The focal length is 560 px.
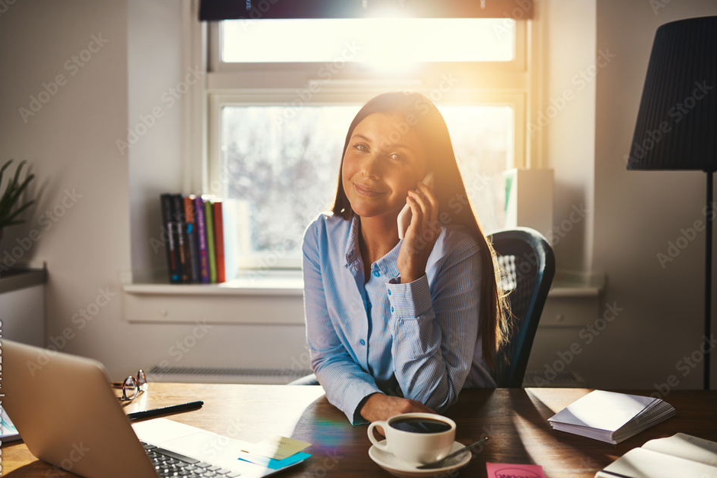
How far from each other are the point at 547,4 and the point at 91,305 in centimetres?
228

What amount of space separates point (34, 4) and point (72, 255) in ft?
3.32

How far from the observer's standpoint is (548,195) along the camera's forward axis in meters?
2.13

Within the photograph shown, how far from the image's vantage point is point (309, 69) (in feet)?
8.11

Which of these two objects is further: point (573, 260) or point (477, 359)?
point (573, 260)

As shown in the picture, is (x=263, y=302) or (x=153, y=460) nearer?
(x=153, y=460)

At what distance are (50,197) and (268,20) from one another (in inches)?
46.6

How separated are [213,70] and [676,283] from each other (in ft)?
7.02

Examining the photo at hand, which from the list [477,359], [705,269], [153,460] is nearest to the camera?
[153,460]

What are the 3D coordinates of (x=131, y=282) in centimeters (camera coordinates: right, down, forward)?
(-91, 18, 224)

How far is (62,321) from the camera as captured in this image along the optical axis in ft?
7.47

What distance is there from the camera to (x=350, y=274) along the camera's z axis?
4.33 ft

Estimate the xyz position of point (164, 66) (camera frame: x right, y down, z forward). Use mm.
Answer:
(-835, -741, 2400)

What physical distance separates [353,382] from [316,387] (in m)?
0.16

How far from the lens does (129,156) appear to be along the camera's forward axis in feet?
7.27

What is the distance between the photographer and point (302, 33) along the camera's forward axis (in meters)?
2.49

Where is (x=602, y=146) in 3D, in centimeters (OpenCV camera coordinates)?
(92, -35, 210)

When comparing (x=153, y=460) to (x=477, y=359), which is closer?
(x=153, y=460)

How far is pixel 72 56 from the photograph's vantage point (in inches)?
87.9

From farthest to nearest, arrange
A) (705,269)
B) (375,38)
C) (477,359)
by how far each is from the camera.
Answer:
(375,38), (705,269), (477,359)

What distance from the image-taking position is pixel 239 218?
247 centimetres

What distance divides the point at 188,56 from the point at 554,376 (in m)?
2.04

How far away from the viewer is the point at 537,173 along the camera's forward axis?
83.4 inches
